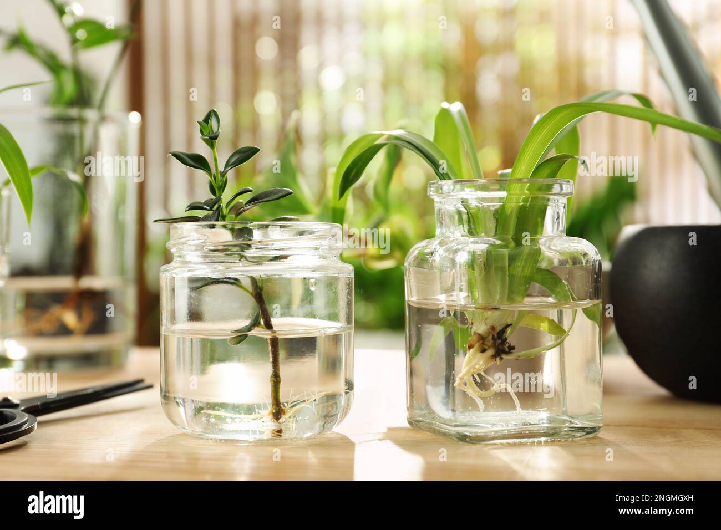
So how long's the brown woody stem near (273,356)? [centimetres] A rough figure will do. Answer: approximately 6 centimetres
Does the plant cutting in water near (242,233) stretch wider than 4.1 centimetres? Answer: yes
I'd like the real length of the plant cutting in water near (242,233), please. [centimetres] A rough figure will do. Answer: approximately 13 centimetres
